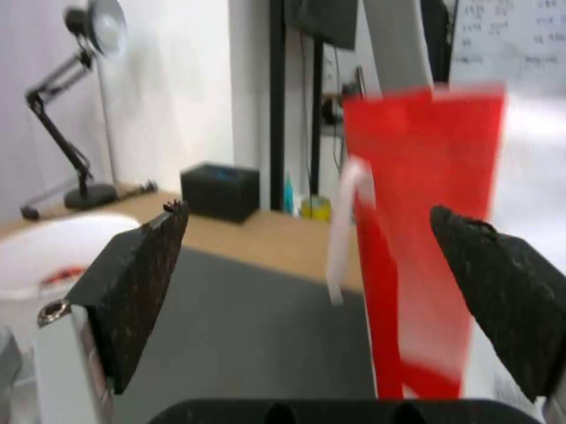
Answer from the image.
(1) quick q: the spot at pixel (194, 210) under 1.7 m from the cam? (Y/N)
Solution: Y
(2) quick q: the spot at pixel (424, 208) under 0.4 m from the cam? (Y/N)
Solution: Y
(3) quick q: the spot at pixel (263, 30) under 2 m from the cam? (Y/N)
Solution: Y
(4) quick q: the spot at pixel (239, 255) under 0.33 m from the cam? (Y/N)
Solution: N
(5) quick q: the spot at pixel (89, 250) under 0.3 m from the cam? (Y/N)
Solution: N
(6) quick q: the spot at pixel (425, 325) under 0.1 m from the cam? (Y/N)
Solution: N
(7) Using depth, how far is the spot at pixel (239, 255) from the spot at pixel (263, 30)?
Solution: 0.619 m
